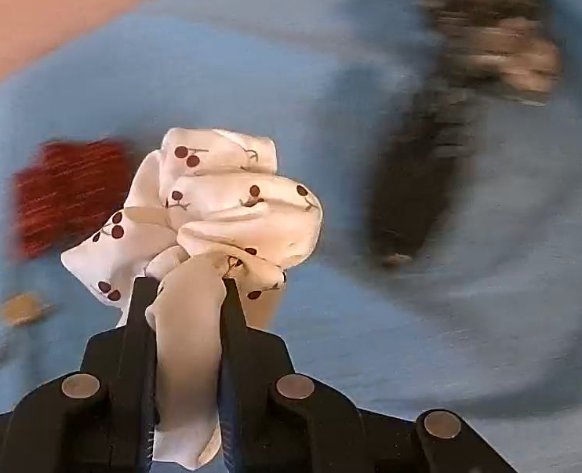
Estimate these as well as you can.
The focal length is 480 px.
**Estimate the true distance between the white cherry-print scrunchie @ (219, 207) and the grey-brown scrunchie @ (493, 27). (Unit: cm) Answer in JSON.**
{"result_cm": 20.3}

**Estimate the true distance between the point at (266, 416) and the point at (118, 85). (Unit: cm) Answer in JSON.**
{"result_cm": 33.7}

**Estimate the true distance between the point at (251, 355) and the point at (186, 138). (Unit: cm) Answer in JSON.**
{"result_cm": 7.7}

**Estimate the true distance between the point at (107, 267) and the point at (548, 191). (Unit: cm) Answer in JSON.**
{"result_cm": 21.0}

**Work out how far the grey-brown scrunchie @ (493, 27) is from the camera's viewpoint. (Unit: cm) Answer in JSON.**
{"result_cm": 23.7}

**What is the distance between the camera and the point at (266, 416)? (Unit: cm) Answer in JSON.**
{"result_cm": 8.0}

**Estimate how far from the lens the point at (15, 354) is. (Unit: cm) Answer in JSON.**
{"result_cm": 23.1}

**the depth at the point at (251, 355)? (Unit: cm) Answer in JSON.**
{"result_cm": 9.3}

